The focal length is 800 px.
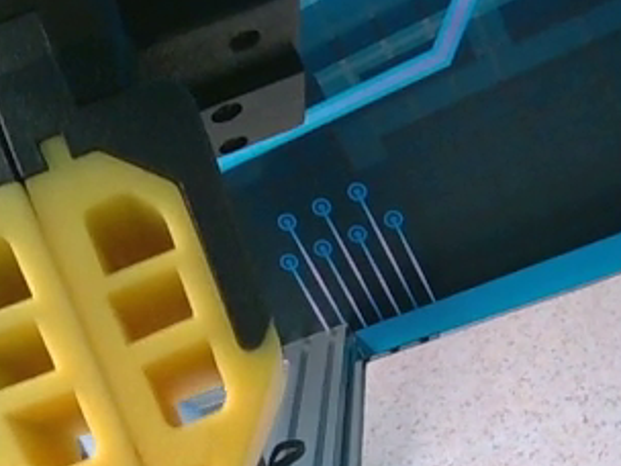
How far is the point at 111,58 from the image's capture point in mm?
110

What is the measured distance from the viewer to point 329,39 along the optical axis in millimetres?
681

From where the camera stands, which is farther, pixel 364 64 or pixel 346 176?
pixel 346 176

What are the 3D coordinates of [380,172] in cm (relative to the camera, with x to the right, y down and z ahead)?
(6.2, -5.3, 72.9)

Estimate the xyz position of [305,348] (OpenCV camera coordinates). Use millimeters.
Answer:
(-6, 116, 799)

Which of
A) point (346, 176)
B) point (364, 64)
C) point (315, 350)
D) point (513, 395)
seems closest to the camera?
point (513, 395)

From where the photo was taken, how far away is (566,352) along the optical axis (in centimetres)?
61.3

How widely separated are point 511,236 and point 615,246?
0.295ft

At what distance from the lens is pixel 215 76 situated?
0.496 ft

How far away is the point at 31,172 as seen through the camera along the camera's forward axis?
107 mm

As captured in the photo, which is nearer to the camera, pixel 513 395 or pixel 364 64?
pixel 513 395

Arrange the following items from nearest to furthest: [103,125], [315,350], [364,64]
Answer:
[103,125] → [364,64] → [315,350]

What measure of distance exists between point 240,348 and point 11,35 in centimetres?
5.3

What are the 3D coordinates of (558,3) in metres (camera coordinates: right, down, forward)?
(0.195, -0.180, 0.654)

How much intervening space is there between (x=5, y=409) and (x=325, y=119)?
2.032 feet

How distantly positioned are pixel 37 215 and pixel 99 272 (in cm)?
1.1

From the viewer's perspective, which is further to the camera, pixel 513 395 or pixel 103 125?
pixel 513 395

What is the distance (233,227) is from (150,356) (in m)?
0.021

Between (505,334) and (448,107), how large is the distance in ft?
0.651

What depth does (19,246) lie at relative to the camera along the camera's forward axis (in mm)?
107

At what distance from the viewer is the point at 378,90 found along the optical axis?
697 mm

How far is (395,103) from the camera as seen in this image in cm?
70.1

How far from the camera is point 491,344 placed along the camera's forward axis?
66.4cm
